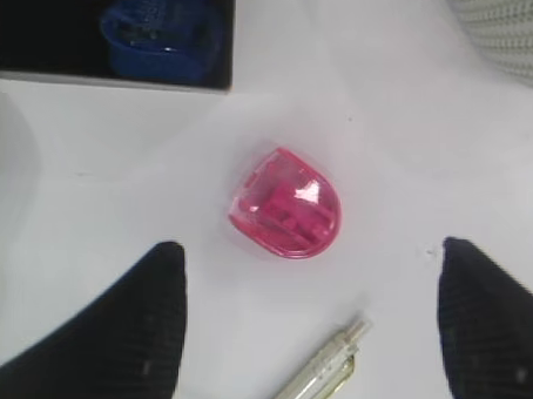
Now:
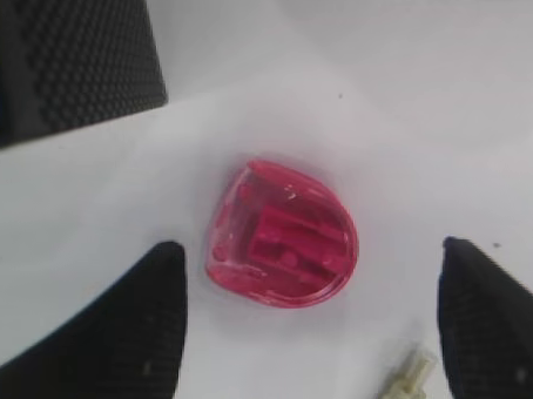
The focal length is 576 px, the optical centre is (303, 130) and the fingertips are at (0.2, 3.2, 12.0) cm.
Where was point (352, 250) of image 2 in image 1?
[335, 227]
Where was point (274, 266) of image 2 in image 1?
[277, 225]
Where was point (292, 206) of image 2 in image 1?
[300, 186]
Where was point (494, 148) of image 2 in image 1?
[450, 182]
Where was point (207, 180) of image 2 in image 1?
[244, 153]
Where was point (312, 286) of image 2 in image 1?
[301, 246]
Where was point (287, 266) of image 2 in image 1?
[287, 227]
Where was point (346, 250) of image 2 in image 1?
[331, 226]
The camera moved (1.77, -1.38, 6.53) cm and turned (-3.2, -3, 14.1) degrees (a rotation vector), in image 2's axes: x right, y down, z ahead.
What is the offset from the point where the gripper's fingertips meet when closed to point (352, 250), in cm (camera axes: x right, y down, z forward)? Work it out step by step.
In image 1: (335, 227)
Lens distortion: small
Without the rotation = (335, 227) rotated by (3.2, 3, -14.1) degrees = (383, 181)
Disparity in y = 181 - 250 = -69 px
Pixels from centre = 181 - 130 = 51 px
Depth = (focal length * move down - pixels from centre * move ahead) / disparity = (576 * (-1.38) - 51 * 6.53) / (-69) = (-794.88 - 333.03) / (-69) = -1127.91 / (-69) = 16.3 cm
Right of the camera = (x - centre x) * depth / focal length = (352 - 303) * 16.3 / 576 = 1.4 cm
Down from the camera = (y - centre y) * depth / focal length = (250 - 130) * 16.3 / 576 = 3.4 cm
From the fingertips = (right, down, depth) - fingertips = (1.4, 3.4, 16.3) - (0.2, 3.2, 12.0) = (1.2, 0.2, 4.3) cm
If I closed now, would that point be between the fingertips? no
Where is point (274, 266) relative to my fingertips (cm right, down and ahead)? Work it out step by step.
In image 1: (277, 225)
Lens distortion: small
Without the rotation = (277, 225) rotated by (3.2, 3, -14.1) degrees = (327, 192)
Disparity in y = 192 - 266 = -74 px
Pixels from centre = 192 - 130 = 62 px
Depth = (focal length * move down - pixels from centre * move ahead) / disparity = (576 * (-1.38) - 62 * 6.53) / (-74) = (-794.88 - 404.86) / (-74) = -1199.74 / (-74) = 16.2 cm
Right of the camera = (x - centre x) * depth / focal length = (274 - 303) * 16.2 / 576 = -0.8 cm
Down from the camera = (y - centre y) * depth / focal length = (266 - 130) * 16.2 / 576 = 3.8 cm
From the fingertips = (right, down, depth) - fingertips = (-0.8, 3.8, 16.2) - (0.2, 3.2, 12.0) = (-1.0, 0.6, 4.2) cm
If I closed now, would that point be between the fingertips? no
